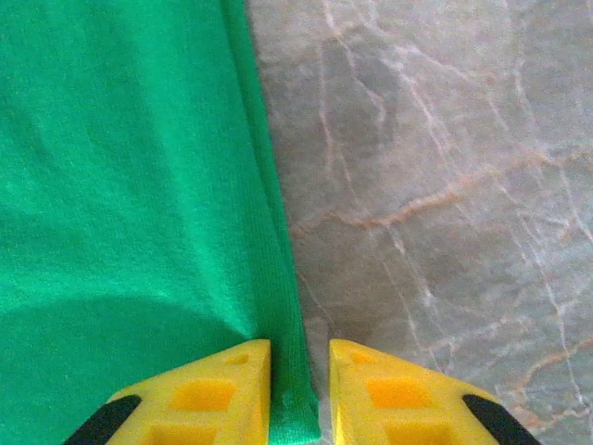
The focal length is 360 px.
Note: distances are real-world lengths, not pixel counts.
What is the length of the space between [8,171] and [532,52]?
118mm

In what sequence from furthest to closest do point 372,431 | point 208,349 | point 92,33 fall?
point 208,349
point 92,33
point 372,431

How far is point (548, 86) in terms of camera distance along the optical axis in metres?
0.074

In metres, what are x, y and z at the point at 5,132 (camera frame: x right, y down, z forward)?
(-0.068, -0.020, 0.082)

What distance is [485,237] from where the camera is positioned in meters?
0.084

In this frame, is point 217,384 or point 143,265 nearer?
point 217,384

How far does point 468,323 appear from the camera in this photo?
92 millimetres

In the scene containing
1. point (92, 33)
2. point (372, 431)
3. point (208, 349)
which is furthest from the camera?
point (208, 349)

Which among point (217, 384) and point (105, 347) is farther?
point (105, 347)

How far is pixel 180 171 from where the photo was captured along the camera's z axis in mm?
83

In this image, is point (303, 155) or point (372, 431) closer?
point (372, 431)

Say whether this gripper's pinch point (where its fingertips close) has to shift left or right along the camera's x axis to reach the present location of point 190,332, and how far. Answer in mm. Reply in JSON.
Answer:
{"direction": "left", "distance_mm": 30}

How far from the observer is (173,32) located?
73 mm

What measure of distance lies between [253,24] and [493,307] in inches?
3.39

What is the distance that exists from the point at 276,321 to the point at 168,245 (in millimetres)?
33

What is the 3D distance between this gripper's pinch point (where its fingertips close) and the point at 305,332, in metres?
0.006

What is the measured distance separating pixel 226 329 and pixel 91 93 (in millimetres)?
64

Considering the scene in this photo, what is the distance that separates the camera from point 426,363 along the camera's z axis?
0.096 meters

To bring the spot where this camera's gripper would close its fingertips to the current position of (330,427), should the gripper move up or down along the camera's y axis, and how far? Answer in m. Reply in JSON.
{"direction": "down", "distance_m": 0.026}

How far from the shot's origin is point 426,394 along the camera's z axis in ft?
0.219

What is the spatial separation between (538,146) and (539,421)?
76 millimetres

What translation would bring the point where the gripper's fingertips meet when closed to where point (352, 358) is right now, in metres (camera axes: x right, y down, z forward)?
(0.011, -0.005, -0.014)

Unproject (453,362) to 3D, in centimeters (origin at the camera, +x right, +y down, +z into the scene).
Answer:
(4.1, 3.8, 9.6)

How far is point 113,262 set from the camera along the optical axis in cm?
9.0

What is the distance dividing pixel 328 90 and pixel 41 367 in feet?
0.357

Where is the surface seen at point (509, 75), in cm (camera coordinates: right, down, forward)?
(4.3, -2.9, 7.3)

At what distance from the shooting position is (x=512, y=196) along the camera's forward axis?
0.081 meters
